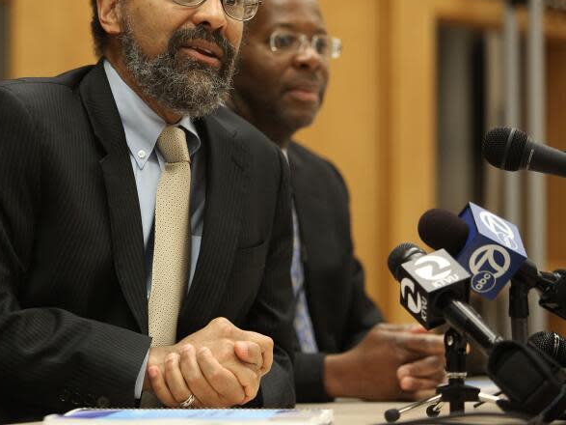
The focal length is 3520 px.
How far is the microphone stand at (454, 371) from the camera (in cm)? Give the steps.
Edge pixels: (456, 331), (387, 422)
Physical span parallel to the image plane ≈ 13.0 cm
Apparent span = √((456 − 387)² + (422 − 331)²) = 114 px
Depth = focal length × physical span ÷ apparent span = 3520 × 13.0 ÷ 114 = 401.4 cm
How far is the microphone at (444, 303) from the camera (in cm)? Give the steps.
Edge pixels: (394, 248), (492, 346)
Physical span parallel to the image plane ≈ 15.5 cm
Apparent span = √((492 − 394)² + (346 − 248)²) = 139 px
Depth = focal length × physical span ÷ apparent span = 3520 × 15.5 ÷ 139 = 392.5 cm
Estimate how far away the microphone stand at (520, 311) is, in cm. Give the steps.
Edge pixels: (518, 281), (518, 340)
Physical span parallel to the image plane ≈ 6.7 cm
Apparent span = 340 − 281 = 59 px
Depth = focal length × physical span ÷ apparent span = 3520 × 6.7 ÷ 59 = 399.7 cm
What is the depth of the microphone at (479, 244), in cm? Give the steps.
Edge pixels: (431, 209), (507, 285)
Physical span parallel to the image plane ≈ 12.2 cm
Apparent span = √((507 − 431)² + (285 − 209)²) = 107 px
Depth = focal length × physical span ÷ apparent span = 3520 × 12.2 ÷ 107 = 401.3 cm
